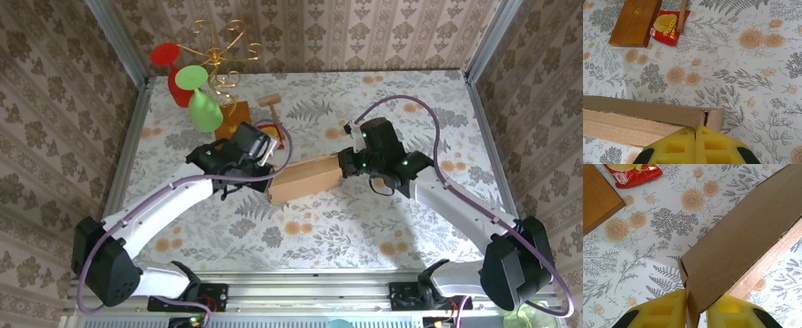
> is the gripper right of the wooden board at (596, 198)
Yes
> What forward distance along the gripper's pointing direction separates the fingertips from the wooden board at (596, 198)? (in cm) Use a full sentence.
Counting only the direction the gripper points, the wooden board at (596, 198) is ahead of the jaw tips by 16.2 cm.
